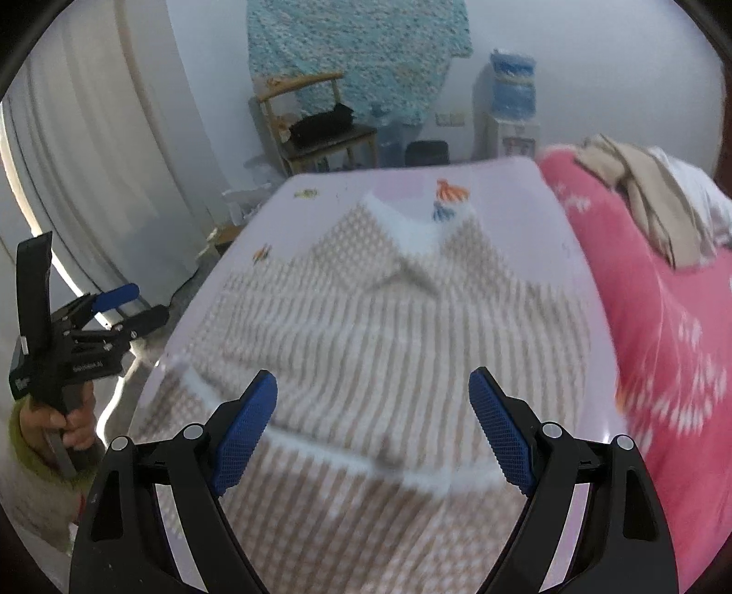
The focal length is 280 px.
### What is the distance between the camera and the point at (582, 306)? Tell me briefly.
About 21.6 cm.

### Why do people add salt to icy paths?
Salt lowers the freezing point of water, so the ice melts.

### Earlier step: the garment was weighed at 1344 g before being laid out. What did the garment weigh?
1344 g

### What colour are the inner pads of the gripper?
dark blue

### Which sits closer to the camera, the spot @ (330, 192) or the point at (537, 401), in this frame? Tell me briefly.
Looks like the point at (537, 401).

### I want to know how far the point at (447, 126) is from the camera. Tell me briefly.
Depth: 138.0 cm.

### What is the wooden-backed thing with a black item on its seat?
a chair

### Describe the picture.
A beige-and-white patterned garment lies spread on a pale table in front of a gripper, with pink bedding to the right, a chair and water dispenser behind, and a hand holding another gripper on the left.

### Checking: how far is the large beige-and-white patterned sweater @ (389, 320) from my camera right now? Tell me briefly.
26.0 cm or so.

